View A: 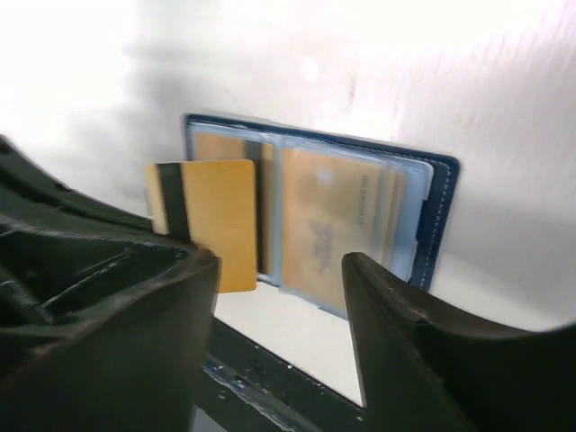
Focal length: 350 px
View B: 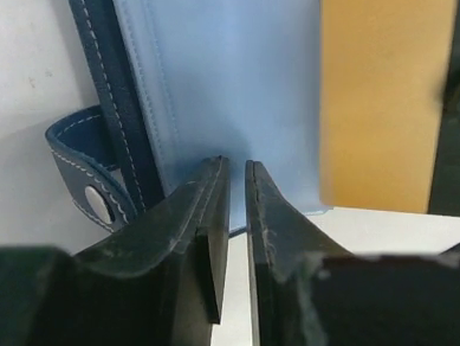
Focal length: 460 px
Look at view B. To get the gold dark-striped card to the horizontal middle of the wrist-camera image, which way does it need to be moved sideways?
left

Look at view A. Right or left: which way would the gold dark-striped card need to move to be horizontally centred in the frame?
right

